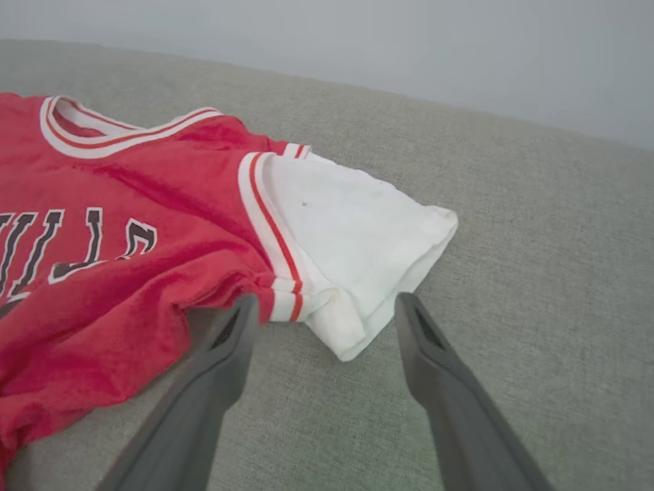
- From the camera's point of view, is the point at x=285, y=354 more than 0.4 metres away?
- No.
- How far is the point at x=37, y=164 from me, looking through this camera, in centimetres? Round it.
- Around 24 centimetres.
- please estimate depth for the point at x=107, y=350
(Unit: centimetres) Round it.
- Around 15 centimetres.
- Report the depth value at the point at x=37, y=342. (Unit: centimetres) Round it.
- Around 15 centimetres.
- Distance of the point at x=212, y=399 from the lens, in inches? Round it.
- Around 3 inches.
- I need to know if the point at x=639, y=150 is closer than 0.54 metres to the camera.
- Yes.
